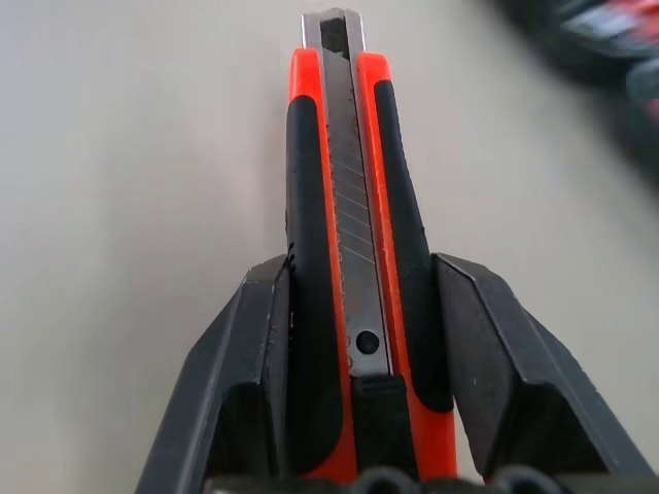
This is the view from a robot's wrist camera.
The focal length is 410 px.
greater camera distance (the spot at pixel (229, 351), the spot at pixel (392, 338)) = spot at pixel (392, 338)
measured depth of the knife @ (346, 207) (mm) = 96
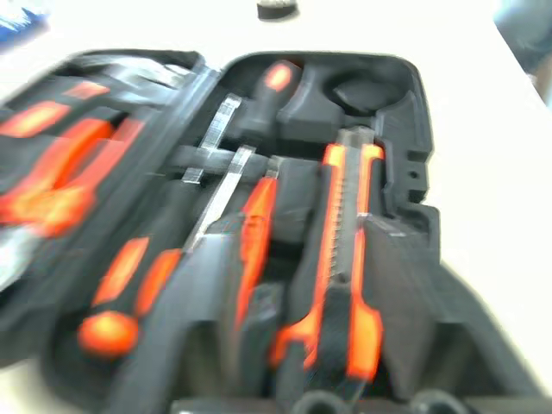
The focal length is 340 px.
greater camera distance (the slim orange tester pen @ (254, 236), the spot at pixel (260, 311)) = slim orange tester pen @ (254, 236)
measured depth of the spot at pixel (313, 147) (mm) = 203
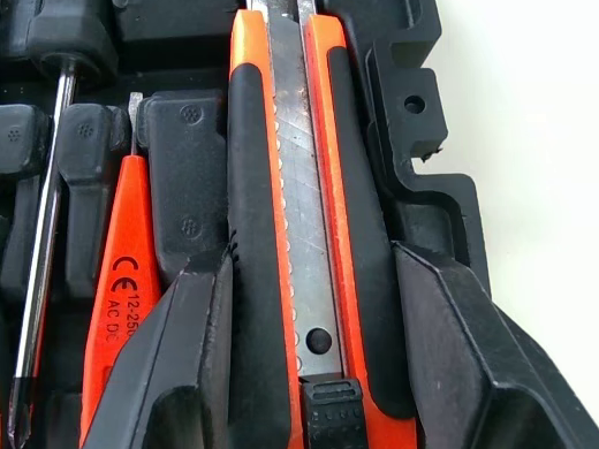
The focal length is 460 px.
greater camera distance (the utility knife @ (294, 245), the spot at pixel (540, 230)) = spot at pixel (540, 230)
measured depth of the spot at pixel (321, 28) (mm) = 115
